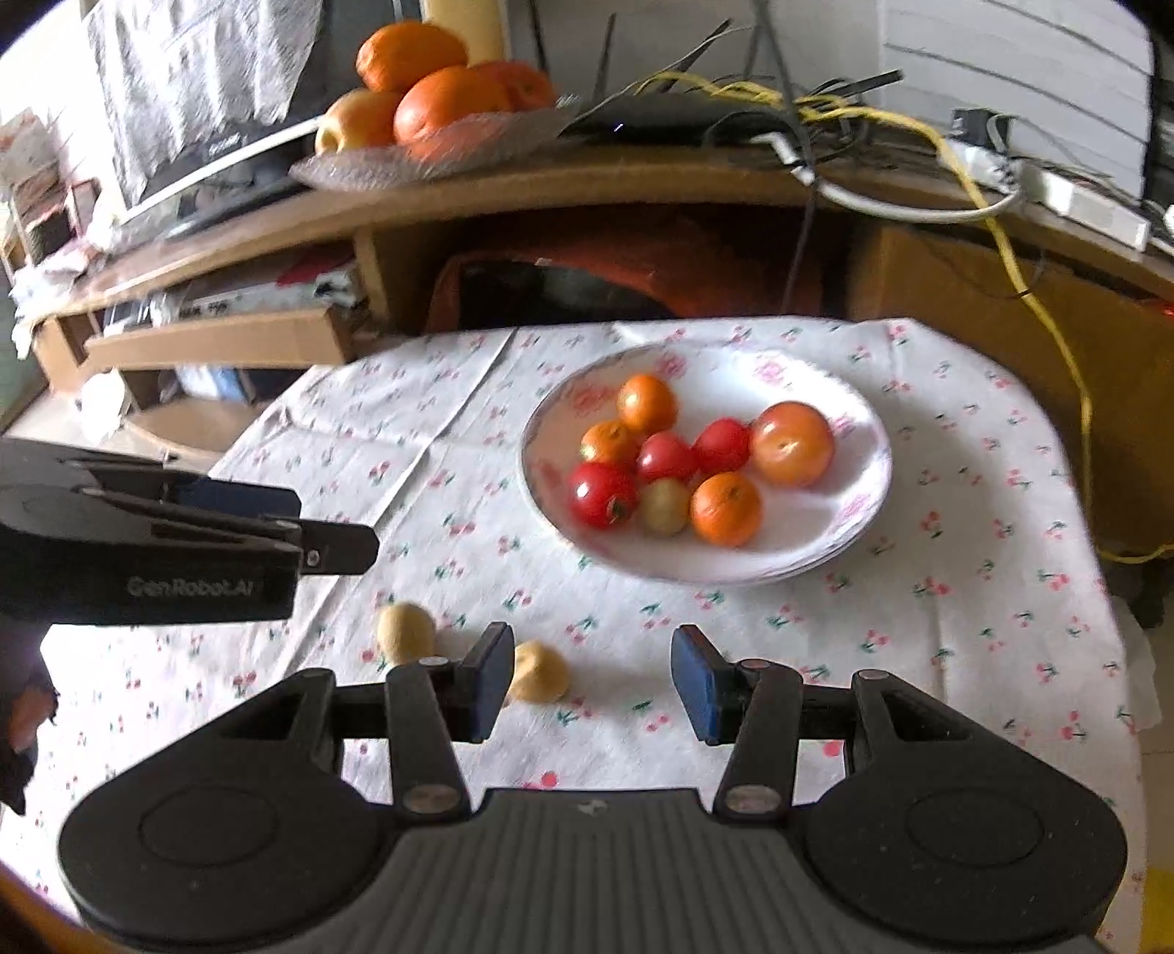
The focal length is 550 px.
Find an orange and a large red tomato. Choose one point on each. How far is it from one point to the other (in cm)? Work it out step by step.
Orange: pixel (727, 505), depth ≈ 23.1 cm
Large red tomato: pixel (605, 498), depth ≈ 23.9 cm
Difference across the image ≈ 5.2 cm
Depth difference = 23.9 - 23.1 = 0.8 cm
Straight-line distance = √(difference across the image² + depth difference²) = √(5.2² + 0.8²) = 5.3 cm
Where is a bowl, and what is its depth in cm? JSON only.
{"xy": [808, 525], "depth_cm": 24.2}
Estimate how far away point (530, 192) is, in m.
0.324
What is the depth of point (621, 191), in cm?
31.6
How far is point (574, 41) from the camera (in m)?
0.505
